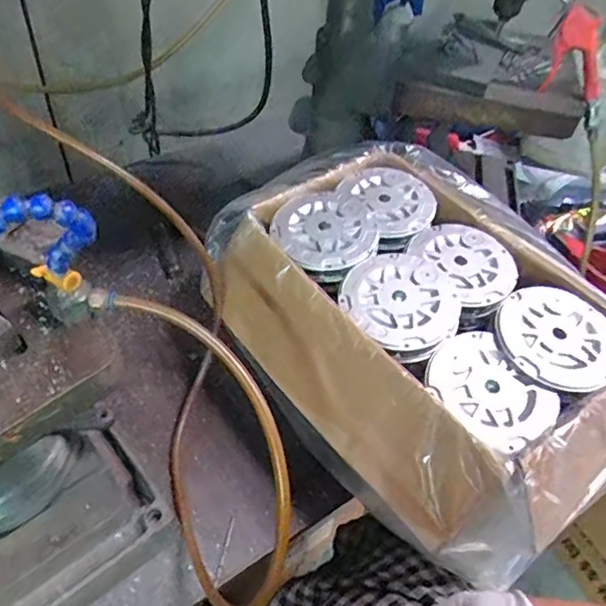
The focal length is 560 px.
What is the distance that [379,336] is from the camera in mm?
616

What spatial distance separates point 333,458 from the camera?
2.050 ft

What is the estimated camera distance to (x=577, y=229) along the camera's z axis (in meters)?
1.016

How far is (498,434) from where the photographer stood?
22.32 inches

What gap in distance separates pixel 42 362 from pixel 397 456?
0.342 meters

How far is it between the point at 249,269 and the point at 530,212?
0.673 meters

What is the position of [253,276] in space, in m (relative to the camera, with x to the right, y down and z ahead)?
(-0.063, -0.033, 0.705)

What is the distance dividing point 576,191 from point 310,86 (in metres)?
0.545

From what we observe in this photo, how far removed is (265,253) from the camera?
2.281 ft

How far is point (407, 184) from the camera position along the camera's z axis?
78.4 centimetres

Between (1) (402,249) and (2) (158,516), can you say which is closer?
(2) (158,516)

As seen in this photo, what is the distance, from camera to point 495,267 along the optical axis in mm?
685

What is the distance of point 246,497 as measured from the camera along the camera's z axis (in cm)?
68.1

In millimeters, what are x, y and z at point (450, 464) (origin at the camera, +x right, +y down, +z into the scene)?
(142, 155, 534)

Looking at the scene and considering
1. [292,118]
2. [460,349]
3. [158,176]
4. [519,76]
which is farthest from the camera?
[158,176]

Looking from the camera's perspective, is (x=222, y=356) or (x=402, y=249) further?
(x=402, y=249)

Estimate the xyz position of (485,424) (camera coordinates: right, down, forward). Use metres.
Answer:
(0.187, 0.125, 0.572)

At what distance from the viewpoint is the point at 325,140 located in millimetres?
993

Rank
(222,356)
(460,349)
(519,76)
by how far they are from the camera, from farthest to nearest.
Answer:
(519,76) → (460,349) → (222,356)

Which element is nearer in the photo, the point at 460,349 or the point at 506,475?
the point at 506,475

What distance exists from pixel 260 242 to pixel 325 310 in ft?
0.461

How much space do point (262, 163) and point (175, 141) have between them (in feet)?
0.650

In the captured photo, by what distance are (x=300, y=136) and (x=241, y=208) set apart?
0.330m
